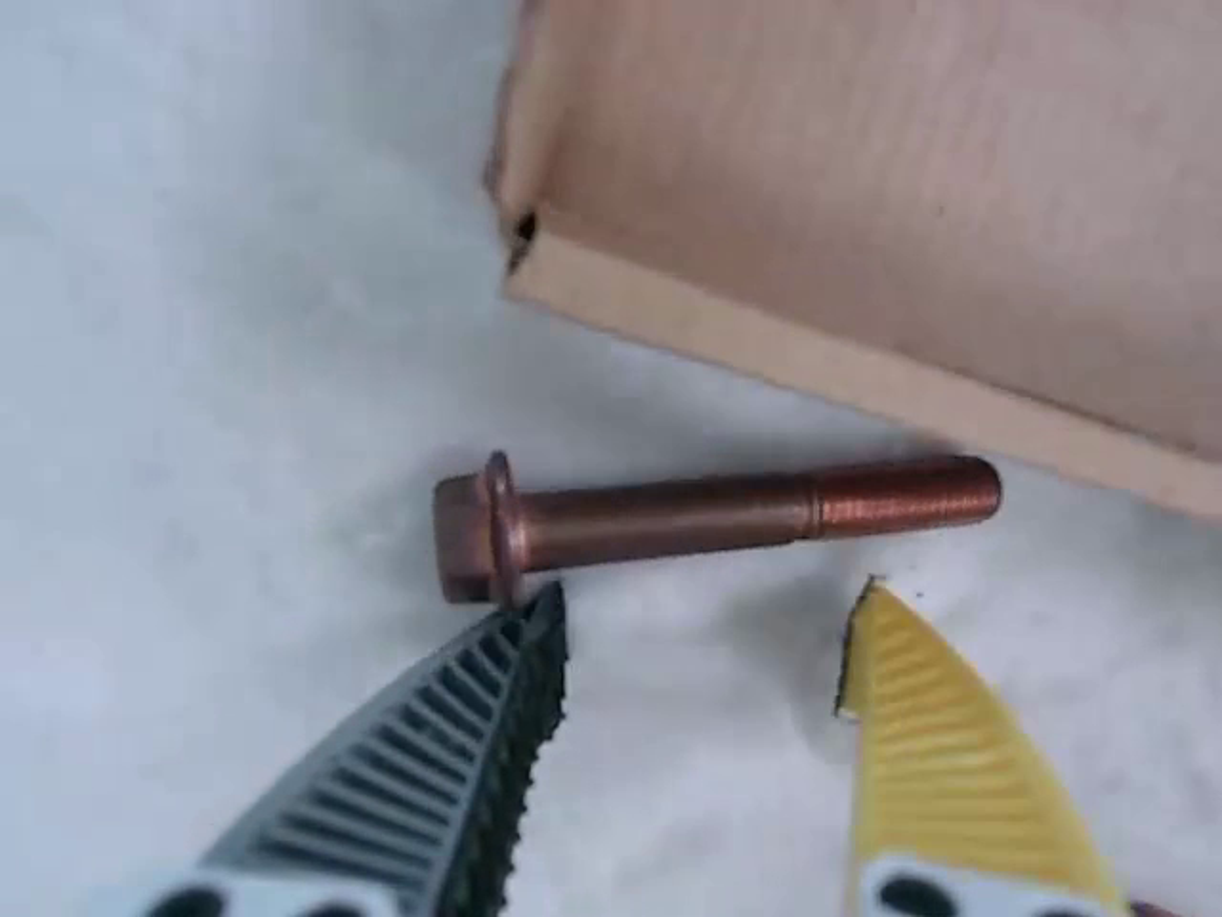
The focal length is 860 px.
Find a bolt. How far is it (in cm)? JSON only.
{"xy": [707, 518], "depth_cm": 11.8}
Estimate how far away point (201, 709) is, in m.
0.12
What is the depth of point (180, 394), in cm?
11.5
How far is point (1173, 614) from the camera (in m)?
0.15
